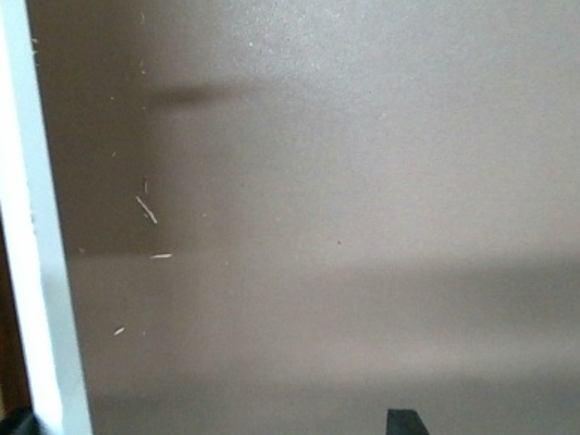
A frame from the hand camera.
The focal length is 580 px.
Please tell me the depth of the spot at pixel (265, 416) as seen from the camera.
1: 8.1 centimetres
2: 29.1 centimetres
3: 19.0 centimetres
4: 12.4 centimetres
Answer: 2
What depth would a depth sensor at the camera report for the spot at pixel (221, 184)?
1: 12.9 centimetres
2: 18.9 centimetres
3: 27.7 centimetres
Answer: 3
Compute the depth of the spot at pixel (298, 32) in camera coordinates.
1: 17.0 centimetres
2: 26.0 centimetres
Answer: 2
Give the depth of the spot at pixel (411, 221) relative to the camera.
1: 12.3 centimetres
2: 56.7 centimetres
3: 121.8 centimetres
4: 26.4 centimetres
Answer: 4
